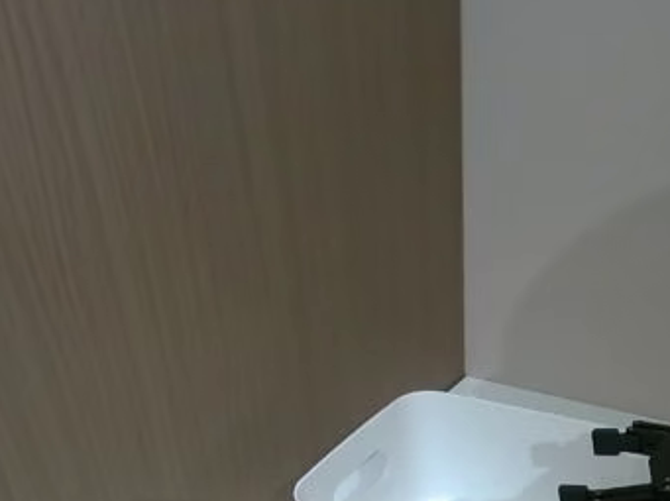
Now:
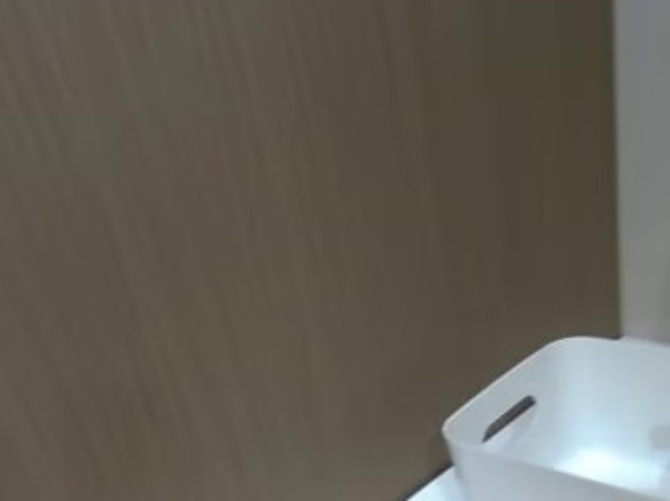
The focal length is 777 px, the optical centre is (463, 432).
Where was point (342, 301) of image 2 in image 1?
[183, 357]
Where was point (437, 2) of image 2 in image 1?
[285, 50]
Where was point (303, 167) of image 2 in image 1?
[141, 219]
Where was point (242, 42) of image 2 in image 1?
[73, 86]
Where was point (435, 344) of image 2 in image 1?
[280, 395]
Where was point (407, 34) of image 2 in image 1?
[254, 81]
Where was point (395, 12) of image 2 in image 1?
[242, 59]
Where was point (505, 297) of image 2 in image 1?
[351, 344]
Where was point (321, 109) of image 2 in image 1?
[161, 157]
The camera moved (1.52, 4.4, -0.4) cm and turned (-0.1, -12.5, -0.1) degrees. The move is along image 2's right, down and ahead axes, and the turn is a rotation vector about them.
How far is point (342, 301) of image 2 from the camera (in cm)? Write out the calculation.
Same point in image 1: (183, 357)
Lens distortion: small
With the camera's turn undone = (183, 357) rotated by (0.1, 12.5, 0.1) degrees = (363, 359)
Parallax in y = 359 - 301 = 58 px
Pixels from centre = 359 - 432 = -73 px
Depth = (focal length * move down - pixels from centre * move ahead) / parallax = (777 * 4.4 - (-73) * (-0.4)) / 58 = (3418.8 - 29.2) / 58 = 3389.6 / 58 = 58.4 cm
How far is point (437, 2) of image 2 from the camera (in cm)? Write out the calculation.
Same point in image 1: (285, 50)
Lens distortion: small
With the camera's turn undone = (285, 50) rotated by (0.1, 12.5, 0.1) degrees = (458, 58)
Parallax in y = 58 - 2 = 56 px
Pixels from centre = 58 - 432 = -374 px
Depth = (focal length * move down - pixels from centre * move ahead) / parallax = (777 * 4.4 - (-374) * (-0.4)) / 56 = (3418.8 - 149.6) / 56 = 3269.2 / 56 = 58.4 cm
